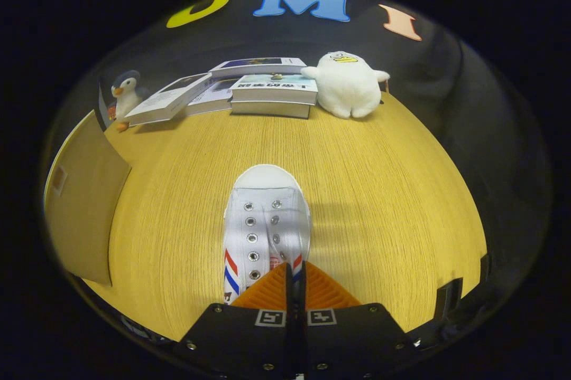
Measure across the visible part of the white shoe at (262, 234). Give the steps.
Actual span ~ 7.9 cm
Edges: (223, 234), (310, 234)
Span in the image = 310 - 223 = 87 px
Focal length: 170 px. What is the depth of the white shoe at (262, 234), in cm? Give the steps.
Distance from the camera = focal length * actual span / span in the image = 170 * 7.9 / 87 = 15.4 cm
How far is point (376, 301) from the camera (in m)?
0.160
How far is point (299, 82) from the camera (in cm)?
28.1
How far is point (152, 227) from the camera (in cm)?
18.6
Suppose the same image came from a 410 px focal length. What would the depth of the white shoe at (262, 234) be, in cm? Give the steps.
Distance from the camera = focal length * actual span / span in the image = 410 * 7.9 / 87 = 37.2 cm
